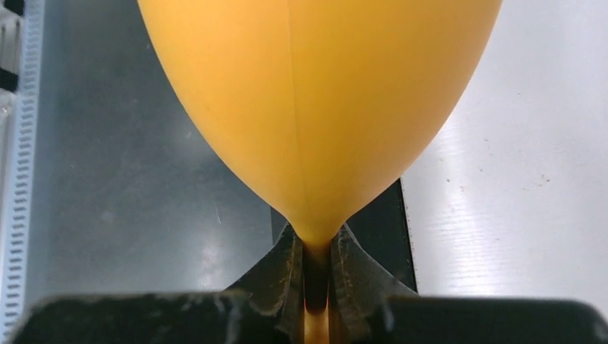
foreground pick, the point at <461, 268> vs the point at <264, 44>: The point at <264, 44>
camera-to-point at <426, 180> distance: 33.4 centimeters
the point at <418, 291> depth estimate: 31.7 centimeters
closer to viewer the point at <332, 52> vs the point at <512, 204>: The point at <332, 52>
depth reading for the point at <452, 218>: 32.0 centimeters
